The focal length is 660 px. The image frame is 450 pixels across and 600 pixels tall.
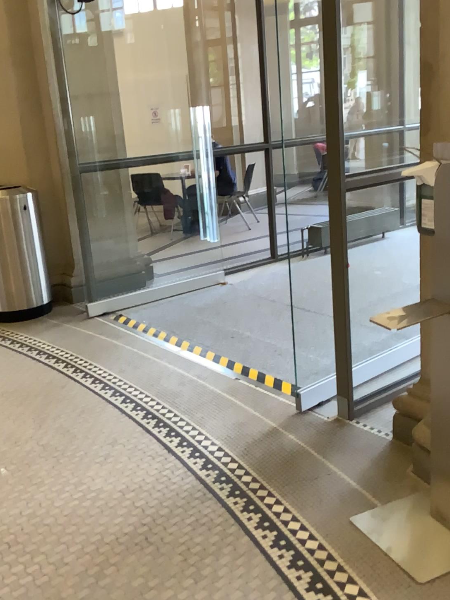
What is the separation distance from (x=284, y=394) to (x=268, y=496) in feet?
3.13

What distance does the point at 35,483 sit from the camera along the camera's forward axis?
287cm

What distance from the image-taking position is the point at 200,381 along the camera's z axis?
149 inches

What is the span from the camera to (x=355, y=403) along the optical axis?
10.9 feet

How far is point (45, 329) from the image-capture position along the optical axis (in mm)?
4972

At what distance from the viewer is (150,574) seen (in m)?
2.26

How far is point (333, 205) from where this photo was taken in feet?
9.57

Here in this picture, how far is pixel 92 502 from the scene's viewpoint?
270 centimetres

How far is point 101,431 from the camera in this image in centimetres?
329

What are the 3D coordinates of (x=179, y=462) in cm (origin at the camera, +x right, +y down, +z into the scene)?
(-20, 72, 295)

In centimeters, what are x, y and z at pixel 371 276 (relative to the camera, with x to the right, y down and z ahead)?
(111, -18, 495)

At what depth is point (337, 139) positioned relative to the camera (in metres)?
2.83

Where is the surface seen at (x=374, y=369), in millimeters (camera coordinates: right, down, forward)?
(833, 386, 3671)

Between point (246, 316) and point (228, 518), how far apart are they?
2.42 meters

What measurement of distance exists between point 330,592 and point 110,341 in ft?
9.16
